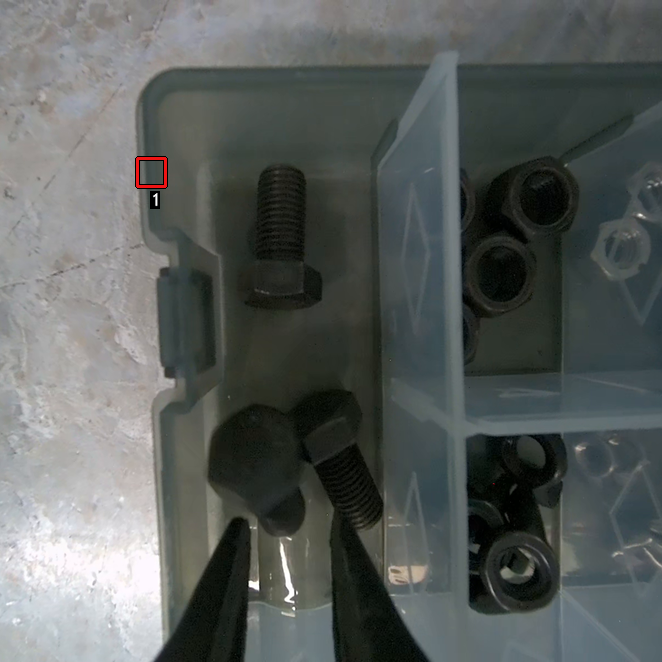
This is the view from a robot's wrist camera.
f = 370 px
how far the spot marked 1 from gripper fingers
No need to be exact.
9 cm
